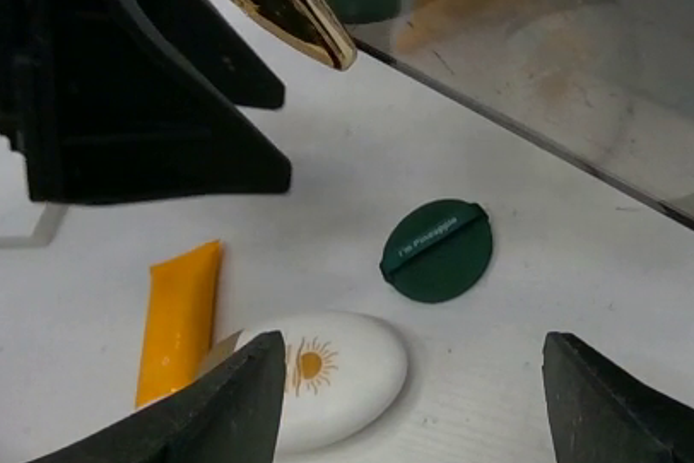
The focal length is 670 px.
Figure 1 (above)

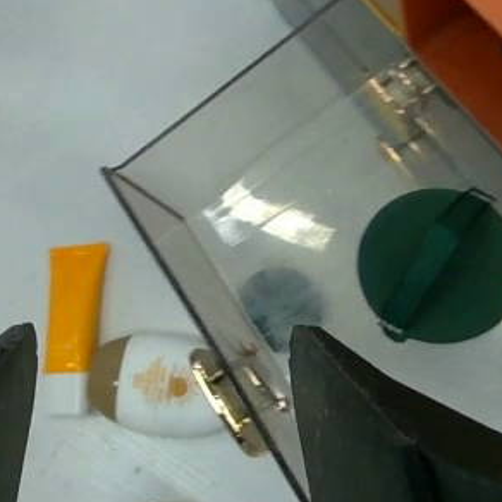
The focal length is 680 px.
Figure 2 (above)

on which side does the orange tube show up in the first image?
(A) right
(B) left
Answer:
(B) left
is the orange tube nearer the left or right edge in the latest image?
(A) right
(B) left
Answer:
(B) left
